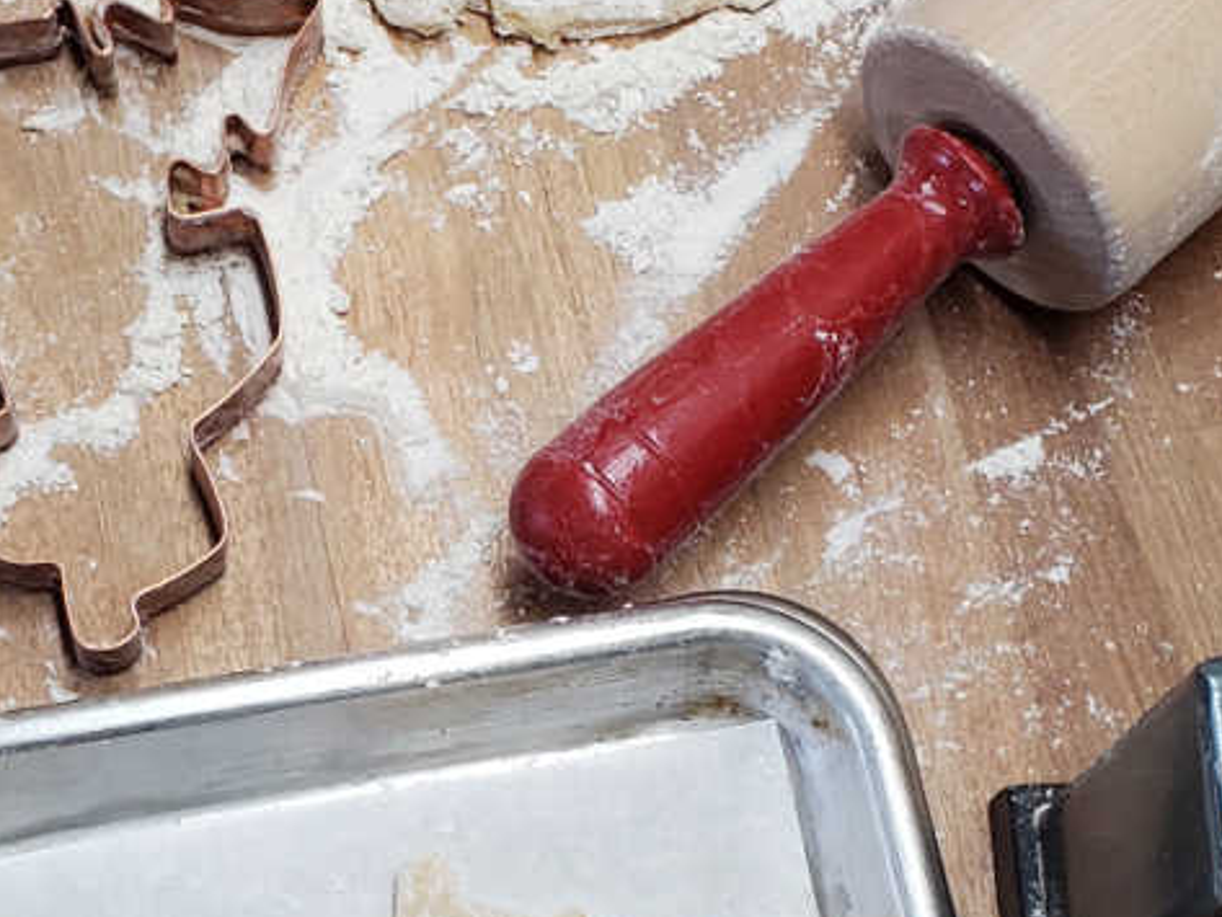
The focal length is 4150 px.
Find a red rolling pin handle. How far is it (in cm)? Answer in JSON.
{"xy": [753, 375], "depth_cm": 72.6}
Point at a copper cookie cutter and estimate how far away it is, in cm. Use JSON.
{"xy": [182, 233], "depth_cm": 77.1}
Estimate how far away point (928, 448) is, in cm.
76.4
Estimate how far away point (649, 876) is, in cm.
73.4
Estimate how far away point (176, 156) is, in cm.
78.0
